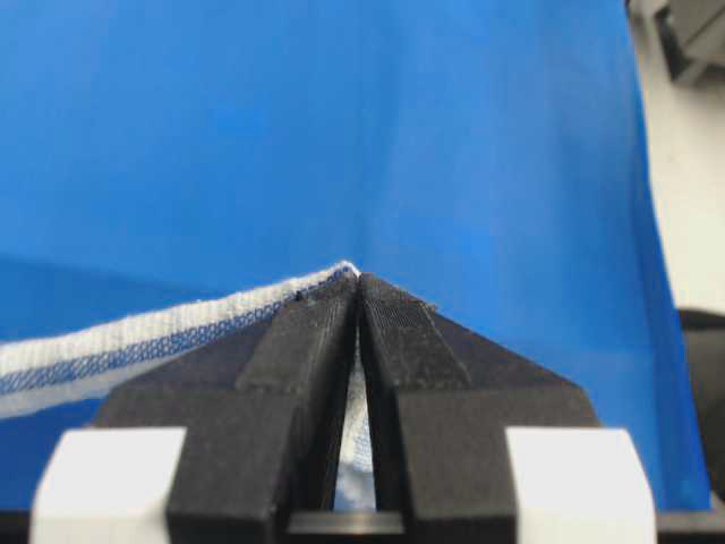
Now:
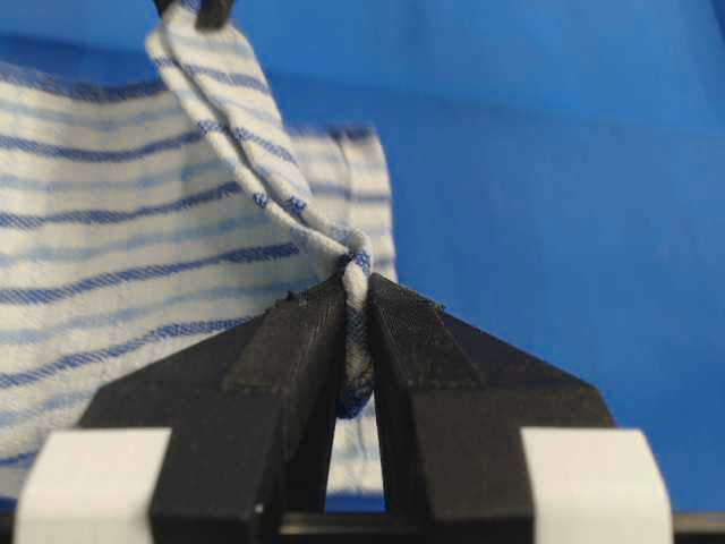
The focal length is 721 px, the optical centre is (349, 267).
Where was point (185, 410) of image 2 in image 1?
on the gripper
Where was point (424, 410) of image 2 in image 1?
on the gripper
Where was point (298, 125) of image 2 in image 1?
hidden
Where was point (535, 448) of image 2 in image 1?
on the gripper
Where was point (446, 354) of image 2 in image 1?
on the gripper
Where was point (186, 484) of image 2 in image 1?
on the gripper
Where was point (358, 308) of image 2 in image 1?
moved
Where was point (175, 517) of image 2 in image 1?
on the gripper
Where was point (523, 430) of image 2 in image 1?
on the gripper
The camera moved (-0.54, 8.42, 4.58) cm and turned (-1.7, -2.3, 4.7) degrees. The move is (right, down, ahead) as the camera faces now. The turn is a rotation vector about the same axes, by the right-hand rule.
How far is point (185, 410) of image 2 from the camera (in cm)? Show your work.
Match in image 1: it moves with the camera, so can't triangulate
Estimated depth ≈ 8.3 cm
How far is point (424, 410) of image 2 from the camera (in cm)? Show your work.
Match in image 1: it moves with the camera, so can't triangulate
Estimated depth ≈ 8.3 cm
